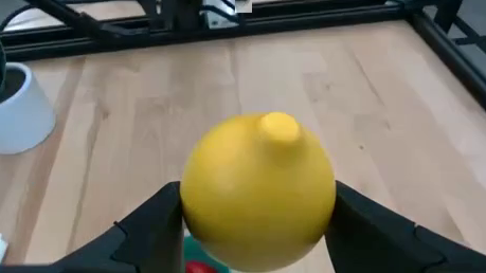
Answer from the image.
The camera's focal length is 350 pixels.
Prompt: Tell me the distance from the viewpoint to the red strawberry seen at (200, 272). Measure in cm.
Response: 28.3 cm

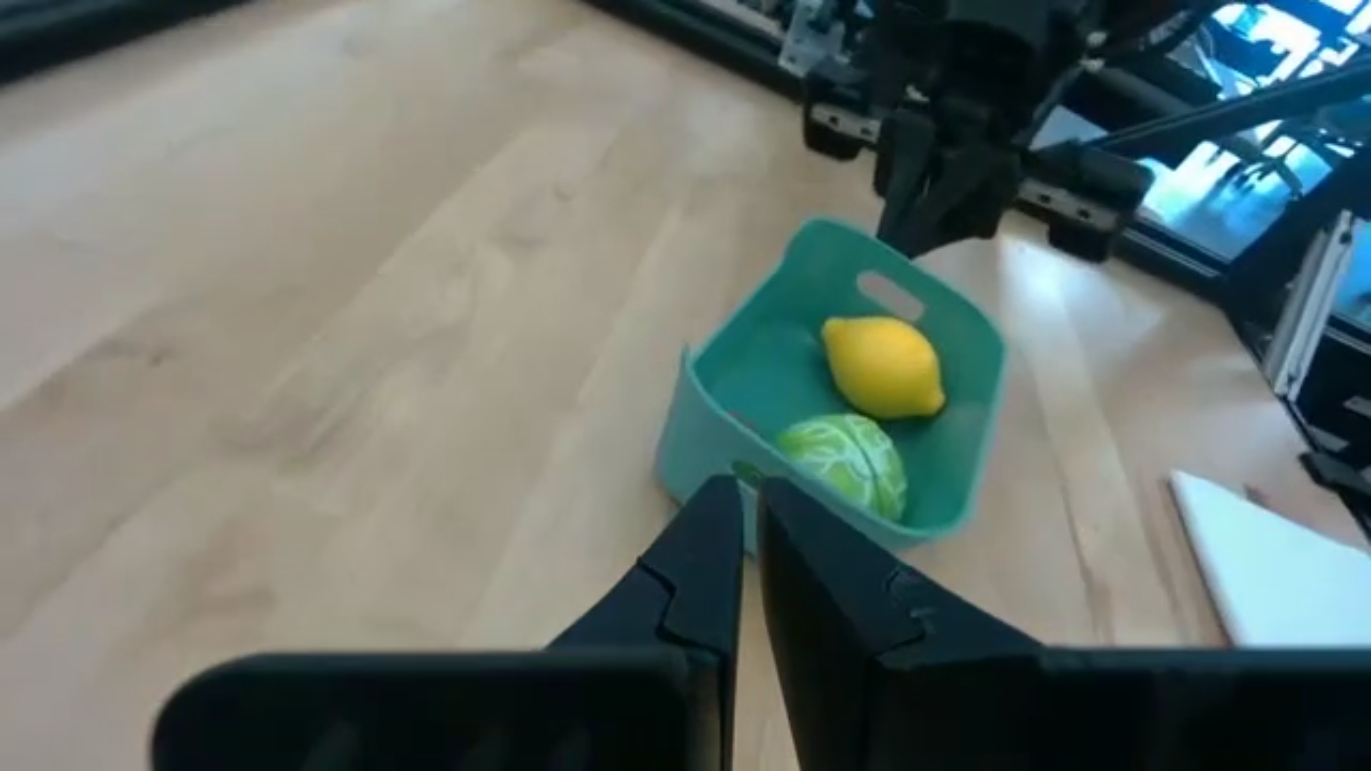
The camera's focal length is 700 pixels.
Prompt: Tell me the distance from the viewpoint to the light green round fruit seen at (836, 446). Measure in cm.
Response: 23.7 cm

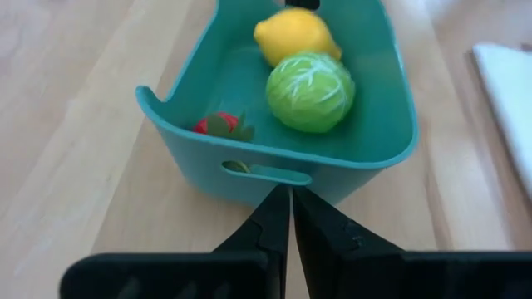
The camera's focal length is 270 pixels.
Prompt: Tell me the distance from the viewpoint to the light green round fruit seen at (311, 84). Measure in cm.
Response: 14.6 cm

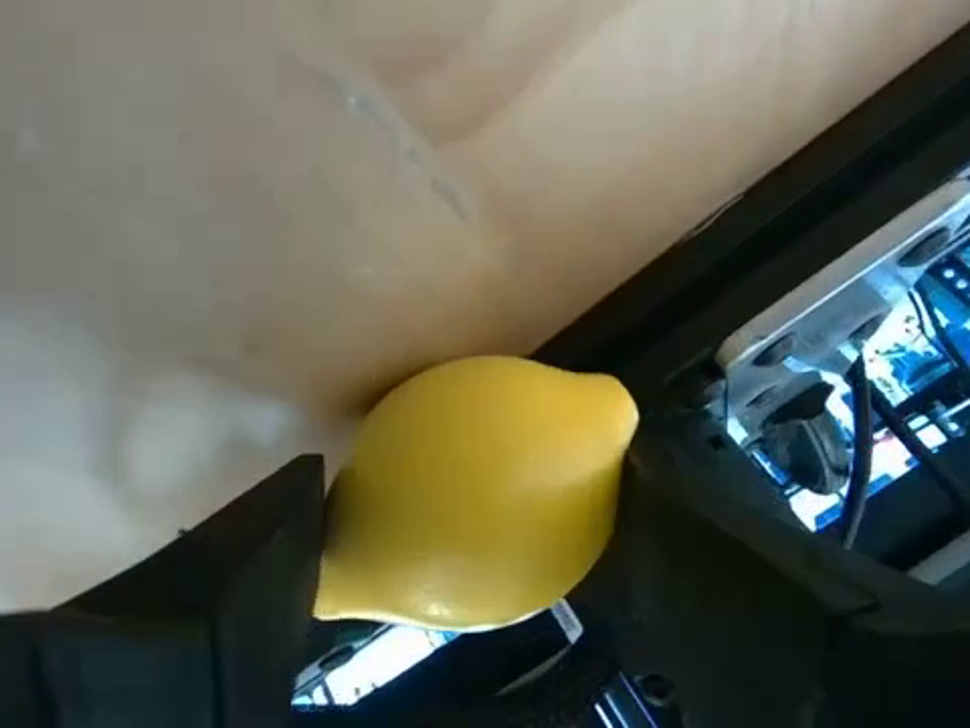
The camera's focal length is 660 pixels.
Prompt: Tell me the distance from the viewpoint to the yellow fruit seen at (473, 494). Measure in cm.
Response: 9.1 cm

